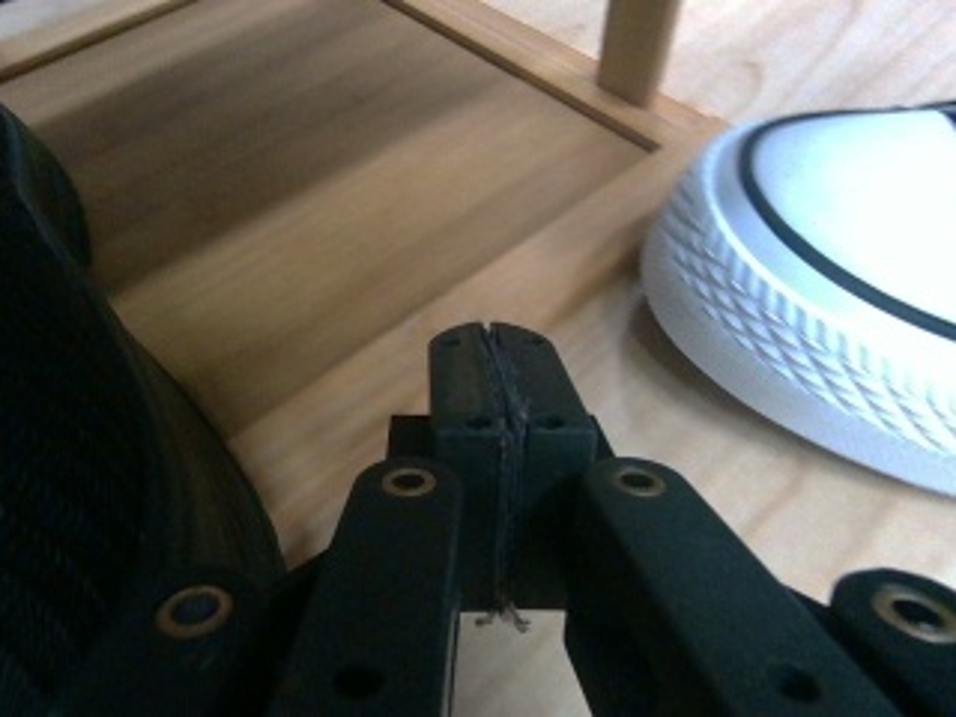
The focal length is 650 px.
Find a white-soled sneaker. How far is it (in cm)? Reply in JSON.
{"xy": [852, 246], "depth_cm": 11.2}
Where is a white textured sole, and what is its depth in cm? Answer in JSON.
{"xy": [891, 395], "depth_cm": 11.1}
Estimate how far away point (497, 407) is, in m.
0.08
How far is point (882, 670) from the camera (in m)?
0.05
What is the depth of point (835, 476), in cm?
13.5
